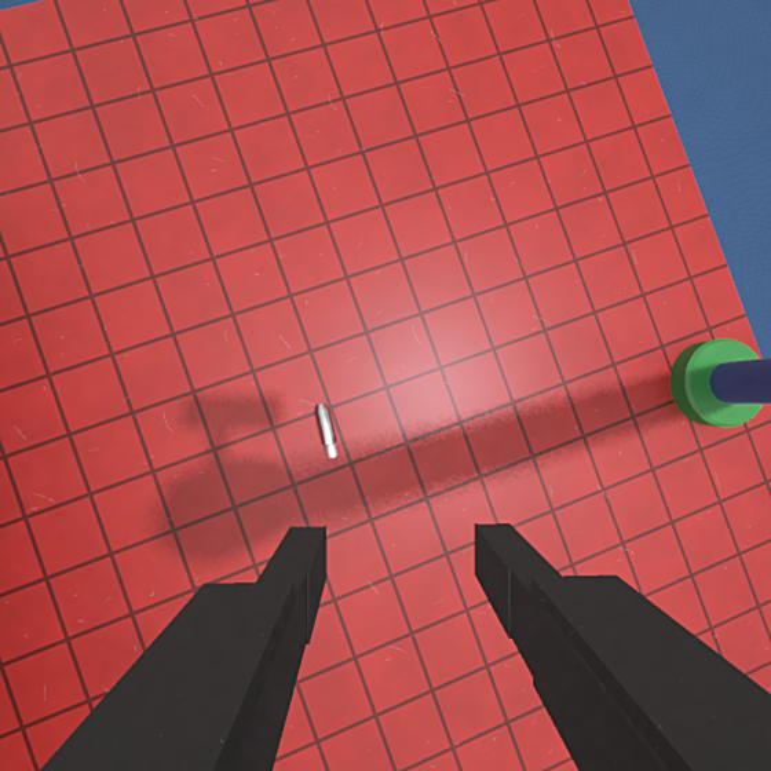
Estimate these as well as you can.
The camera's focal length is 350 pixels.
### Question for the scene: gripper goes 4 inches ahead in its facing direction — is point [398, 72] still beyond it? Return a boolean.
True

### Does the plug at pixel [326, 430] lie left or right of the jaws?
Left.

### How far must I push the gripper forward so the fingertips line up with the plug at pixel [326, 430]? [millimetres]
183 millimetres.

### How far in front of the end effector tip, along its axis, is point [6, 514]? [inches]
7.1 inches.

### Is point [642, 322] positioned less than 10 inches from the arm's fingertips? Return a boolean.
False

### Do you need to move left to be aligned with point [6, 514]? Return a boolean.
True

